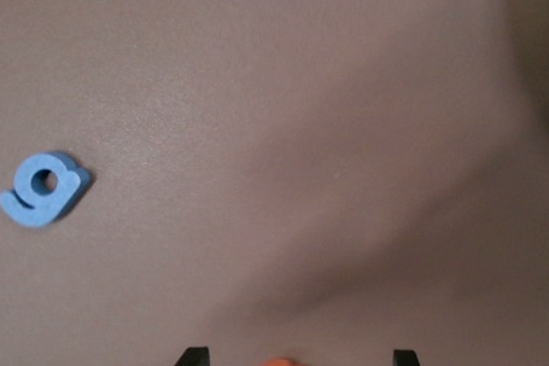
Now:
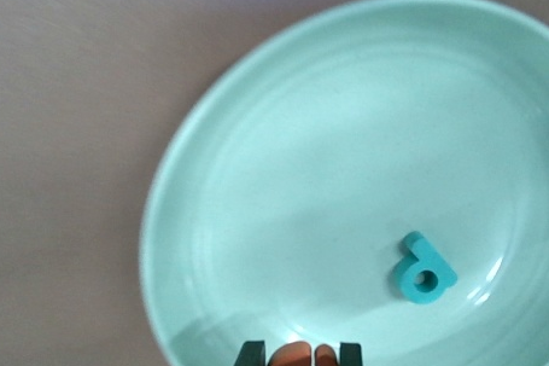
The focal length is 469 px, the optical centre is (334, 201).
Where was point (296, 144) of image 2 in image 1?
out of view
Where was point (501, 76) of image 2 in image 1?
out of view
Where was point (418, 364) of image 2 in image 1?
out of view
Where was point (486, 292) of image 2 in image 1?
out of view
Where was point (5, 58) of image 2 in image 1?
out of view
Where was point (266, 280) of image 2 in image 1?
out of view
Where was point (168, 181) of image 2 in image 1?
out of view
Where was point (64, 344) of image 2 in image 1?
[467, 147]
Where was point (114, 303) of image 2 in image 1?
[503, 89]
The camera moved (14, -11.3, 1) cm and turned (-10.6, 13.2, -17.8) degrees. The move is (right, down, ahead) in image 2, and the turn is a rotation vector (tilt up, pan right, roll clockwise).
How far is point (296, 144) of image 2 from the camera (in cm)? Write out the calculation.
In image 1: out of view, so can't triangulate
Estimated depth ~ 18.1 cm
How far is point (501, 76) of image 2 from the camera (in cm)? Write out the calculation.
In image 1: out of view, so can't triangulate
Estimated depth ~ 18.2 cm
